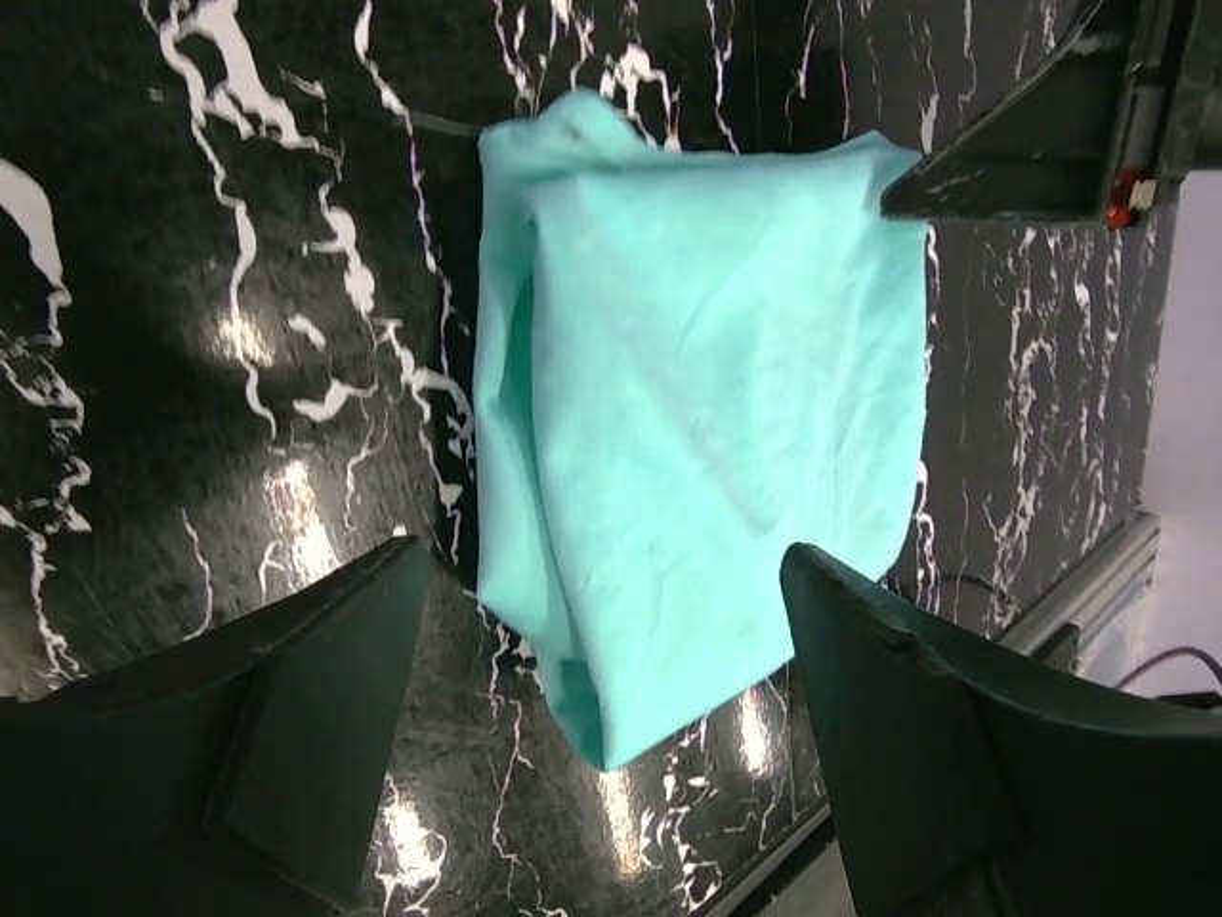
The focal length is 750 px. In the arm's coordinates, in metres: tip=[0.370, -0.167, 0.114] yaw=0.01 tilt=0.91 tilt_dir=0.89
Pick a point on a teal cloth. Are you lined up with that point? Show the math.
Teal cloth: at (701, 335)
Going straight down, the gripper lands at: (390, 470)
Gap right in the picture ≈ 0.100 m
Gap up in the picture ≈ 0.040 m
Picture right, in the arm's axes = (cos(yaw), sin(yaw)) = (cos(0.01), sin(0.01)) = (1.000, 0.010)
Picture up, in the arm's axes = (-sin(yaw), cos(yaw)) = (-0.010, 1.000)
Move = gap right × picture right + gap up × picture up = 0.100 × (1.000, 0.010) + 0.040 × (-0.010, 1.000) = (0.100, 0.041) m
Target = tip + move = (0.370, -0.167) + (0.100, 0.041) = (0.470, -0.126) m
Length of the move = √(0.100² + 0.041²) = 0.108 m
Lined up (within 0.02 m)? 0.108 ≥ 0.02, so no
